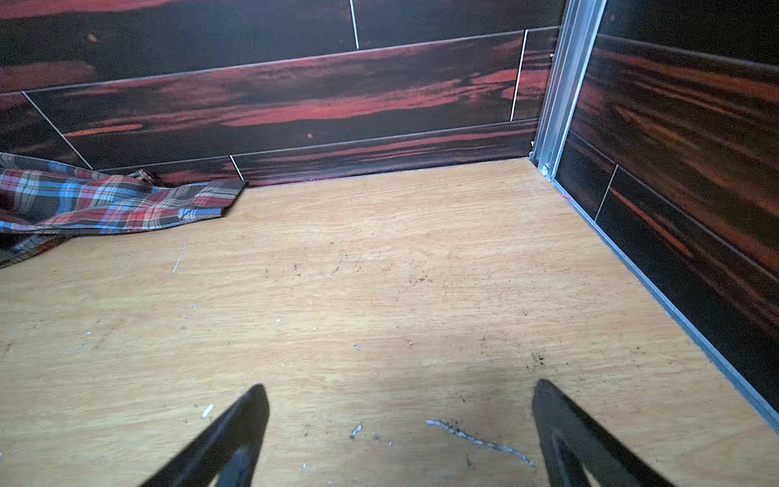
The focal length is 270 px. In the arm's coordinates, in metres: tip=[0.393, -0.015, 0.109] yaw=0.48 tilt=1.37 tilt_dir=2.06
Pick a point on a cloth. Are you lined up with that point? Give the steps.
Cloth: at (147, 207)
Spot straight below the gripper: (404, 479)
Error right in the picture ≈ -0.339 m
Error up in the picture ≈ 0.282 m
Picture right, in the arm's axes = (cos(yaw), sin(yaw)) = (cos(0.48), sin(0.48)) = (0.887, 0.462)
Picture up, in the arm's axes = (-sin(yaw), cos(yaw)) = (-0.462, 0.887)
Move = error right × picture right + error up × picture up = -0.339 × (0.887, 0.462) + 0.282 × (-0.462, 0.887) = (-0.431, 0.094) m
Goal = tip + move = (0.393, -0.015) + (-0.431, 0.094) = (-0.038, 0.079) m
Distance to move = √((-0.431)² + 0.094²) = 0.441 m
Lined up (within 0.02 m)? 0.441 ≥ 0.02, so no
